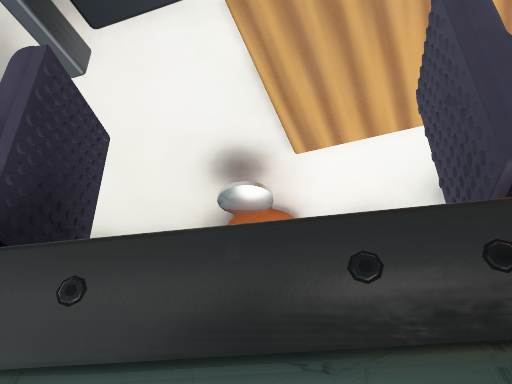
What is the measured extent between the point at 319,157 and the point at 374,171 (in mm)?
59

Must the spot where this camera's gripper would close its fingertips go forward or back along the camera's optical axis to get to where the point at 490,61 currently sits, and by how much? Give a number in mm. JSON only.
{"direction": "back", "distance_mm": 39}

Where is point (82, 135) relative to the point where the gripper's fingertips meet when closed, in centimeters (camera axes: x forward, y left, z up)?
(0.3, 4.6, -1.7)

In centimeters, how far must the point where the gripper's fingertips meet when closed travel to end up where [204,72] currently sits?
21.3

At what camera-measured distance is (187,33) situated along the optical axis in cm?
30.3

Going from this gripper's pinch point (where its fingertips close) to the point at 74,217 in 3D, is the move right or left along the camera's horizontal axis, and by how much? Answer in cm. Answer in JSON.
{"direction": "left", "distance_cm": 4.5}

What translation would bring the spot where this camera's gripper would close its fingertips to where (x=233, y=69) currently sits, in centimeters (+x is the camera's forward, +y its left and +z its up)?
(20.2, 1.3, 5.4)

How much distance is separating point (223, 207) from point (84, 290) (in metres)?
0.343

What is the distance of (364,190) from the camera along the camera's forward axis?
18.23 inches

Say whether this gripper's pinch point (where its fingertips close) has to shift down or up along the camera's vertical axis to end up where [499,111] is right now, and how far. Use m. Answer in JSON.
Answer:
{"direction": "down", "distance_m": 0.019}

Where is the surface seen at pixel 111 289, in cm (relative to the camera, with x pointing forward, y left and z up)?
(6.8, 2.1, -1.4)

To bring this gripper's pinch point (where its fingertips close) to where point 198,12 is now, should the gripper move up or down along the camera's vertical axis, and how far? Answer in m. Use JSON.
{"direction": "up", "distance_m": 0.080}

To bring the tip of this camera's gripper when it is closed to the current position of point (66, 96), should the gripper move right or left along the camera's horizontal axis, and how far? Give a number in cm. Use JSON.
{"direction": "left", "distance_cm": 4.7}

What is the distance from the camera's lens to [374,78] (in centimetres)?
32.8

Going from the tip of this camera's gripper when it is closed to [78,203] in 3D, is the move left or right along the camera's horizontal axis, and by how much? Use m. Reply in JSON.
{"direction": "left", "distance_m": 0.044}

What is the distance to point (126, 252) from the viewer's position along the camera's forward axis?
7.1cm

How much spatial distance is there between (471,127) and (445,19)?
0.027 metres

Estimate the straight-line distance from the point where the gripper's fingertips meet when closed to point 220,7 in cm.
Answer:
18.1

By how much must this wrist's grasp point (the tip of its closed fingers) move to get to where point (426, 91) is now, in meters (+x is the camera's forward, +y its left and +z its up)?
(-0.007, -0.047, -0.007)

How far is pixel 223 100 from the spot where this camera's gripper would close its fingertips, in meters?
0.231
